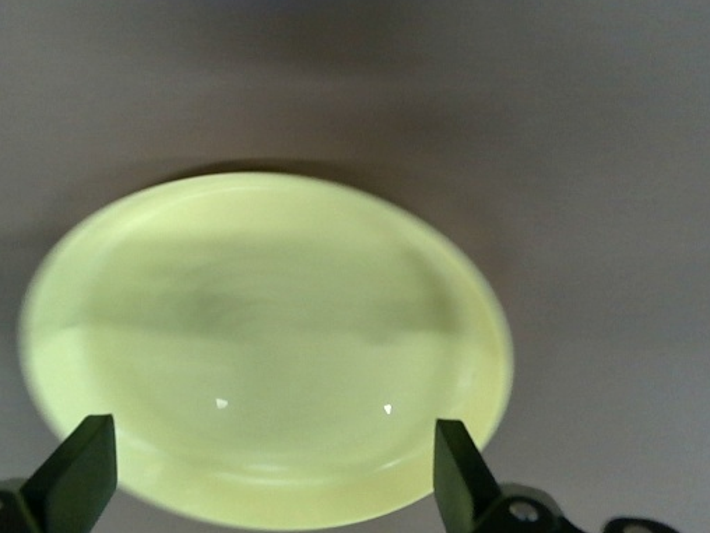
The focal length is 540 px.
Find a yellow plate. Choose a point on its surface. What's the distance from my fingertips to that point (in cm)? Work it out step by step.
Where the fingertips would meet: pixel (279, 430), depth ≈ 16.4 cm
Yellow plate: pixel (271, 342), depth ≈ 22.2 cm
Ahead = object depth − fingertip depth = 22.2 − 16.4 = 5.8 cm
Right of the fingertips ≈ -0.7 cm
Down from the fingertips ≈ -1.5 cm
Straight-line distance = √(ahead² + right² + down²) = √(5.8² + (-0.7)² + (-1.5)²) = 6.0 cm
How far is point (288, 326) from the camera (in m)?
0.217
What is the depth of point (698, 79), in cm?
16.7
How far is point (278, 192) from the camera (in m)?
0.184
